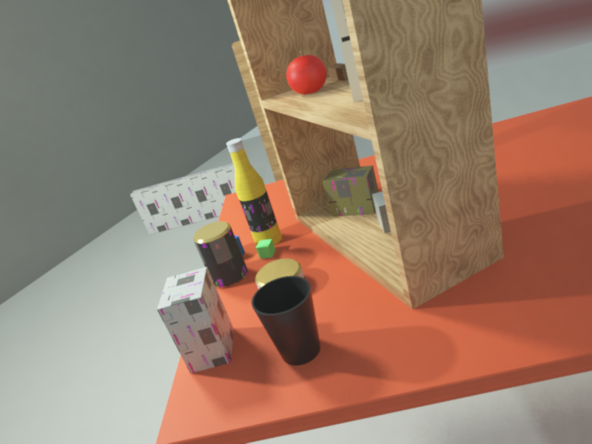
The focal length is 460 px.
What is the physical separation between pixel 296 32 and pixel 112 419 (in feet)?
5.876

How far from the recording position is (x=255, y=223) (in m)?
0.949

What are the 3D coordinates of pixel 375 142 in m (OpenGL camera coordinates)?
(0.099, 0.099, -0.573)

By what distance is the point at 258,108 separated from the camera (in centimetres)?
250.6

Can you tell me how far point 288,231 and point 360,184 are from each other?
19.7 centimetres

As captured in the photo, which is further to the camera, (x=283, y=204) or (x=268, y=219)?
(x=283, y=204)

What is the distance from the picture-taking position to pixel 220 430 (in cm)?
58.8

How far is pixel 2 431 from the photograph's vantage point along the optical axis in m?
2.088

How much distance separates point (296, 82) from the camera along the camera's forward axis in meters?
0.813

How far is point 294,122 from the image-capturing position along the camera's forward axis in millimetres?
956

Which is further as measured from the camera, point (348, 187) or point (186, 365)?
point (348, 187)

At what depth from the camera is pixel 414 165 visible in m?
0.601

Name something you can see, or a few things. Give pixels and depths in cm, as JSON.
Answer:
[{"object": "can", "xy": [220, 254], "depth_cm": 84.4}, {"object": "cube", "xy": [266, 249], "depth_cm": 92.5}, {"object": "box", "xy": [197, 320], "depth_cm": 65.3}, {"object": "cup", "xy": [291, 323], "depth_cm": 60.3}]

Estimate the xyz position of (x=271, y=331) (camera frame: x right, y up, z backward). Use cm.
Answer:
(-3.3, -14.7, -61.8)

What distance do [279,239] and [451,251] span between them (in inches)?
15.80

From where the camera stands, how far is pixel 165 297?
26.01 inches

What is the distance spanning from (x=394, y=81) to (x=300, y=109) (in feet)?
0.786

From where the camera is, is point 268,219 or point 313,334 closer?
point 313,334
